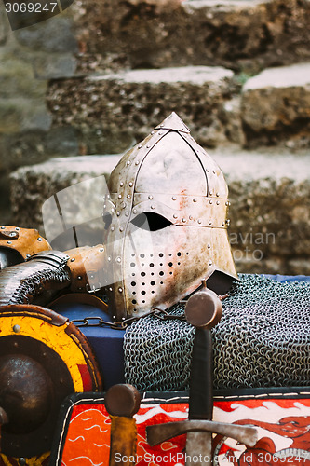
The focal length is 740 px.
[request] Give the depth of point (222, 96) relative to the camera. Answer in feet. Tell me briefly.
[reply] I'd estimate 6.0 ft.
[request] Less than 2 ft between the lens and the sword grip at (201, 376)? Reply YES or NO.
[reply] NO
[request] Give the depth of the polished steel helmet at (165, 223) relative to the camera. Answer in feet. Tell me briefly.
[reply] I'd estimate 4.1 ft.
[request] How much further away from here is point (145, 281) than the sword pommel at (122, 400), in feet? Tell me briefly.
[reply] Looks like 0.7 ft.
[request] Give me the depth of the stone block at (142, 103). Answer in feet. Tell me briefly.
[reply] It's 6.0 ft away.
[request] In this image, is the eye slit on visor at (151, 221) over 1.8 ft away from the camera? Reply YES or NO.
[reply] YES
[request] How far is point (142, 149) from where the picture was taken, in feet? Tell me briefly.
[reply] 4.1 ft.
